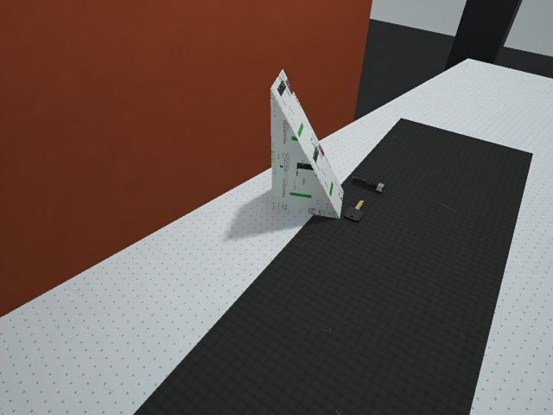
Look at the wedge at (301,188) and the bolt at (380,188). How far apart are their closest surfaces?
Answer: 2.7cm
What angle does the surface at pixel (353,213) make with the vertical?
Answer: 89°
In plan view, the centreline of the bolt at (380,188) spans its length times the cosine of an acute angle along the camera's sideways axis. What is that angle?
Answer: 34°
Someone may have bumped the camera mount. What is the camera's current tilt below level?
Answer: 41°
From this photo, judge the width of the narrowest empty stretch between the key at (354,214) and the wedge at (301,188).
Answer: 0.5cm
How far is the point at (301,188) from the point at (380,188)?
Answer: 13.2cm
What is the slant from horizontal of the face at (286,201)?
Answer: 90°
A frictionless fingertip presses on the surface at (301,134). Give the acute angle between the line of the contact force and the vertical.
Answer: 61°
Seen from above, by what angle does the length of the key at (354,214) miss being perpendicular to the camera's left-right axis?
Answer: 33°
